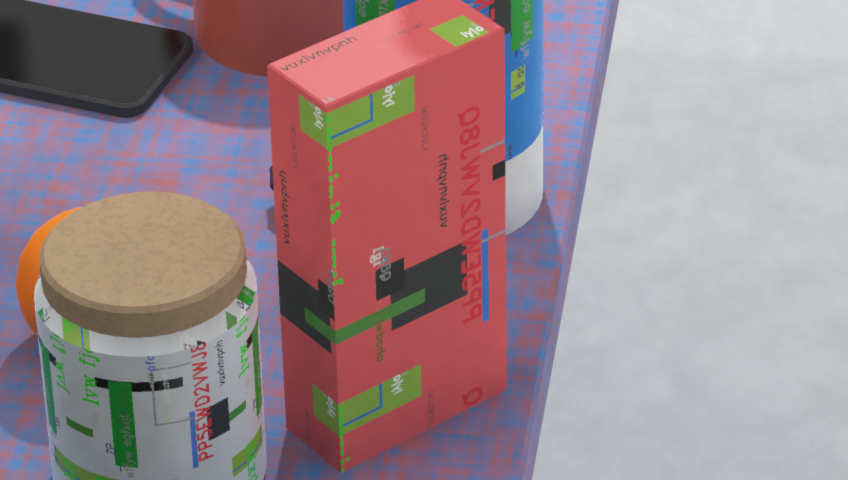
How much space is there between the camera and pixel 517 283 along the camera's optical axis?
5.032ft

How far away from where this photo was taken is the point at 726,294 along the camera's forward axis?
2.929m

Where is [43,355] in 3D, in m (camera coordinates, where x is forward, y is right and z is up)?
(1.372, -0.150, -0.045)

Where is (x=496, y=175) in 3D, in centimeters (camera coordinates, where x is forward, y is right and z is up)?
(140.4, 2.9, 2.6)

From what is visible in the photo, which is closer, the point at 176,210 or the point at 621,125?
the point at 176,210

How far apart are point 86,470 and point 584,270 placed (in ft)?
5.259

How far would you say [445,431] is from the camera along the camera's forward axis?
145.1 cm

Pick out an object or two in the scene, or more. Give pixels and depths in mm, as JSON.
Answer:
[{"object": "box", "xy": [390, 227], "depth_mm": 1378}]

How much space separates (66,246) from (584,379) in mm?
1503

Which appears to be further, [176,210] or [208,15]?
[208,15]

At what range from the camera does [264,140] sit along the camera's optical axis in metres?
1.629

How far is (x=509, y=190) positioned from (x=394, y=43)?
0.206 m

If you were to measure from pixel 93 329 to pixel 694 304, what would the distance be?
1618 millimetres

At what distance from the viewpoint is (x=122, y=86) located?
5.425ft

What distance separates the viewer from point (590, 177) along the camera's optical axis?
3073 mm

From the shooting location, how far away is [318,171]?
1348 mm

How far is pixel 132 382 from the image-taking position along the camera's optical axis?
4.416 ft

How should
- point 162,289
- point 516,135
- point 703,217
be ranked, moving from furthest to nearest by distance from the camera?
1. point 703,217
2. point 516,135
3. point 162,289
